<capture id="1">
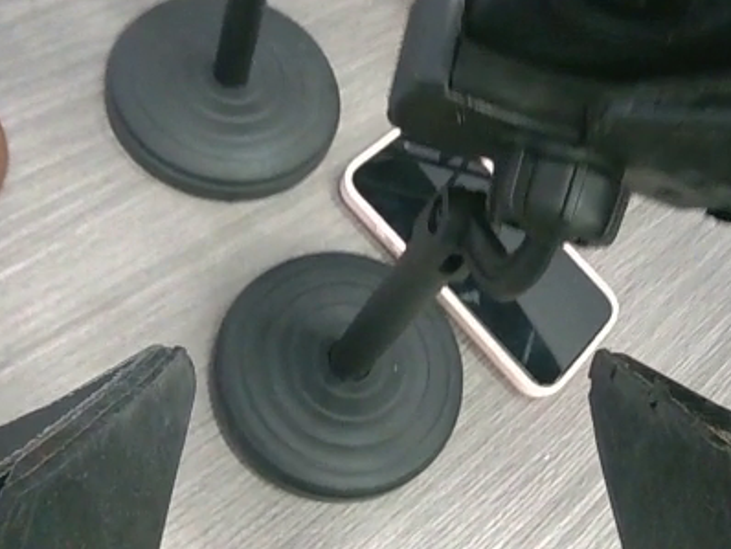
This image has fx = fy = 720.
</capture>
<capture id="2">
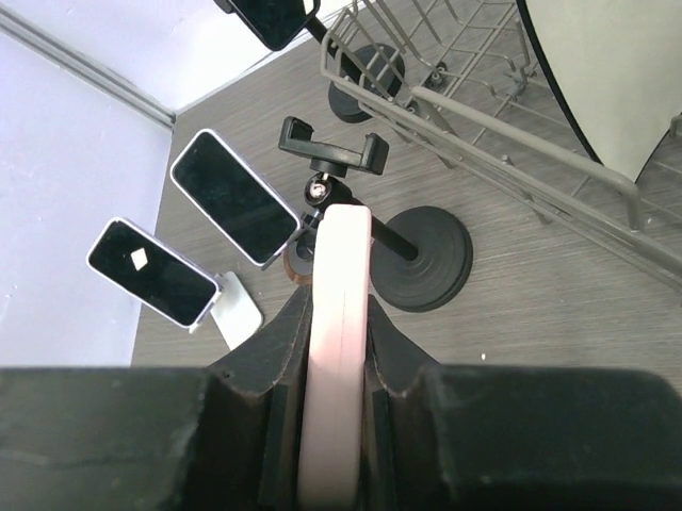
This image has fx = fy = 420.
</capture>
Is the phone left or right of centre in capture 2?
left

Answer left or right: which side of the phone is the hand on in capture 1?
left

